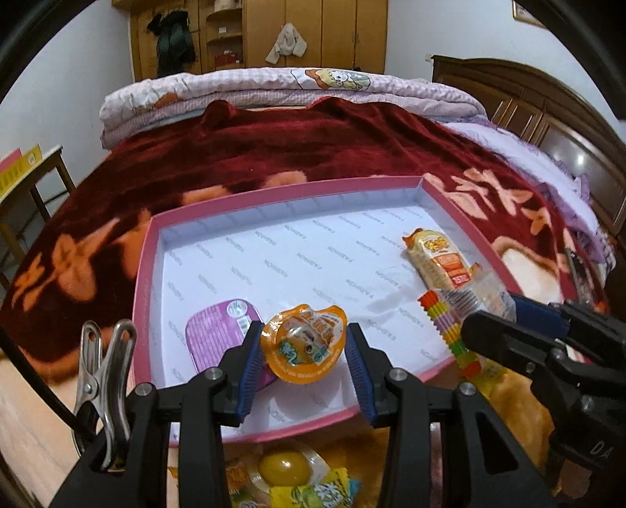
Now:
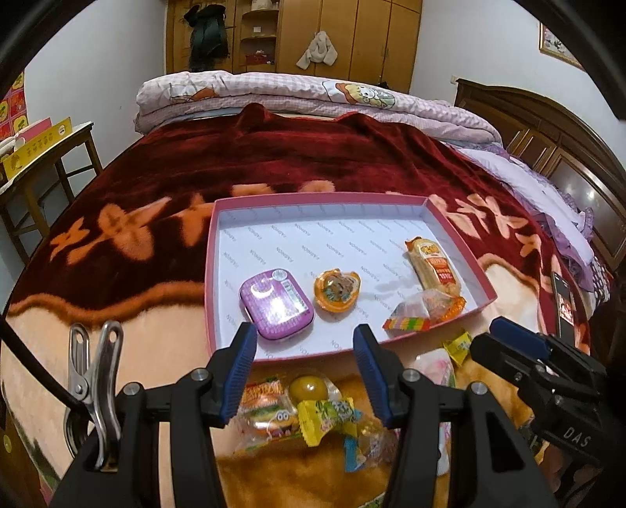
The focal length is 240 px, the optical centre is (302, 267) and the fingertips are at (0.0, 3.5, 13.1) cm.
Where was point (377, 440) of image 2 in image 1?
out of view
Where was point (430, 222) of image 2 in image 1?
[430, 206]
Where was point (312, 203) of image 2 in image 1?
[275, 201]
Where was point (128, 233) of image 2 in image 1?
[71, 269]
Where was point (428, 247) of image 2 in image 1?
[434, 241]
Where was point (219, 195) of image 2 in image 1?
[164, 209]
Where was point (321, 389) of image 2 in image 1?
[300, 466]
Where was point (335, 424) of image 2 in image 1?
out of view
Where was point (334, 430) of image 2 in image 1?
out of view
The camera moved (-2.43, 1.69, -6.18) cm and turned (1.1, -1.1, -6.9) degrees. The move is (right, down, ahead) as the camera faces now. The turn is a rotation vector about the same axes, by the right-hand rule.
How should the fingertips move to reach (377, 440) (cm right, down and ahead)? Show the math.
Match in image 1: out of view, so can't triangulate
Depth by eye ≈ 12.0 cm
Right of the camera ≈ 4.8 cm
Down from the camera ≈ 11.2 cm
From the fingertips = (right, down, depth) − fingertips = (4.8, 11.2, 12.0) − (0.0, 3.5, 13.1) = (4.8, 7.7, -1.1) cm
Between the fingers? no
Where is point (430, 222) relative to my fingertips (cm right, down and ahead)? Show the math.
Match in image 1: (430, 206)
Lens distortion: too large to triangulate
Depth by eye ≈ 29.3 cm
Right of the camera ≈ 17.7 cm
Down from the camera ≈ -6.2 cm
From the fingertips = (right, down, depth) − fingertips = (17.7, -6.2, 29.3) − (0.0, 3.5, 13.1) = (17.7, -9.7, 16.2) cm
Between the fingers? no
